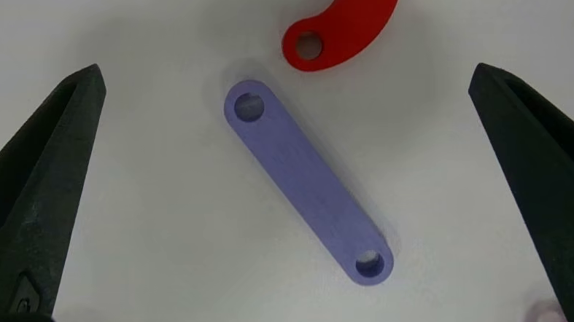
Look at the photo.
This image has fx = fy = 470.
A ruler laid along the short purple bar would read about 88 millimetres.
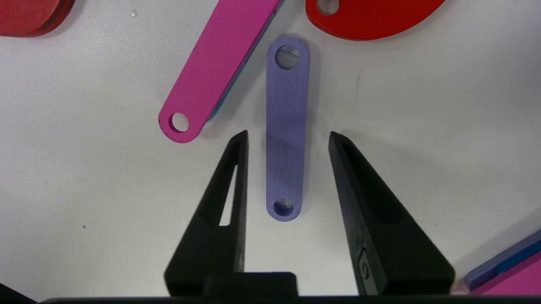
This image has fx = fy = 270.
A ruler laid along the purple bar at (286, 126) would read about 89 millimetres.
